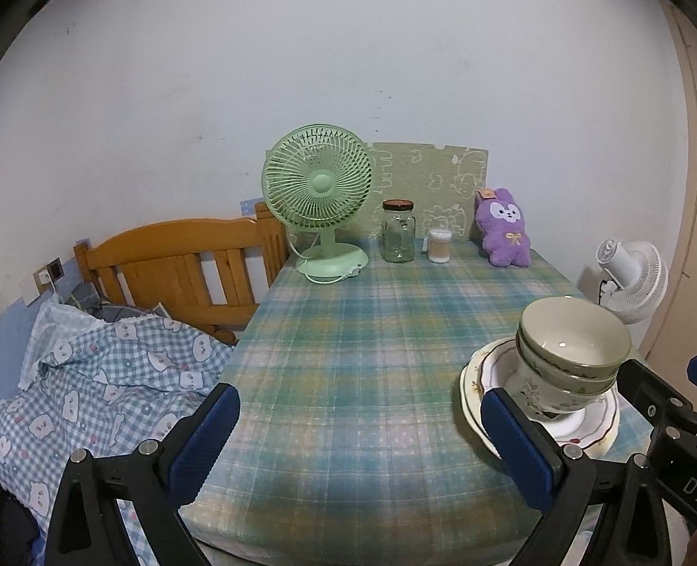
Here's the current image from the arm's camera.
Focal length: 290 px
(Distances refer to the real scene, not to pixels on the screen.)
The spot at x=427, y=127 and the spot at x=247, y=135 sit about 47.3 cm from each other.
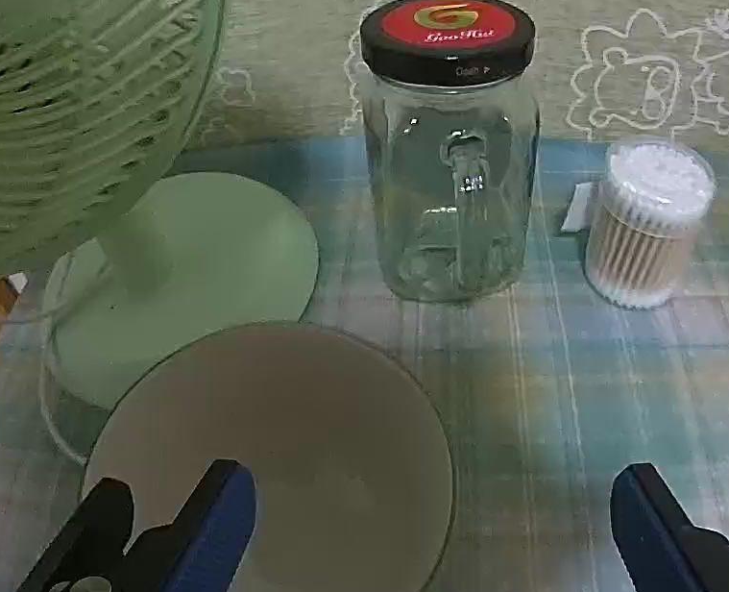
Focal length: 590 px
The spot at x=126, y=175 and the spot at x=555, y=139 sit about 29.1 cm from each other.
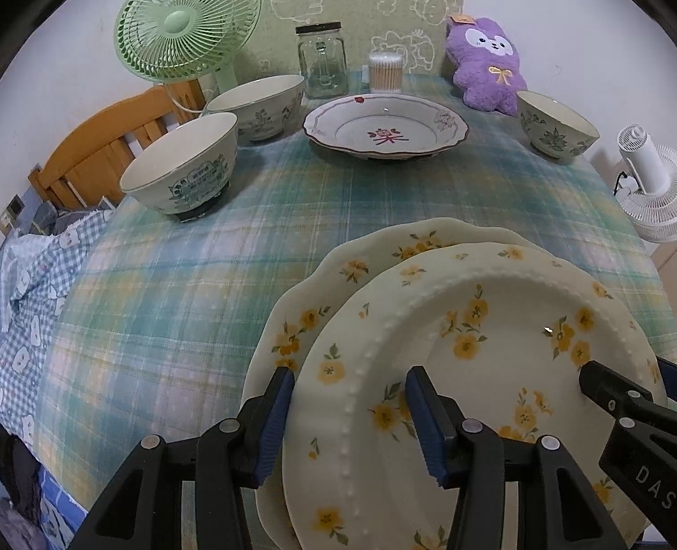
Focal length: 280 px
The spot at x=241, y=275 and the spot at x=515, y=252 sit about 18.4 cm from each other.
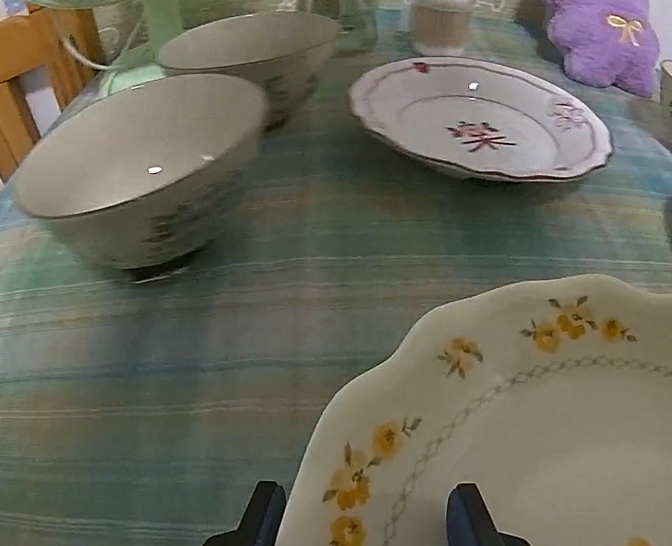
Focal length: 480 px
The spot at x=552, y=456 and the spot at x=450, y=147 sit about 22.2 cm from each other.
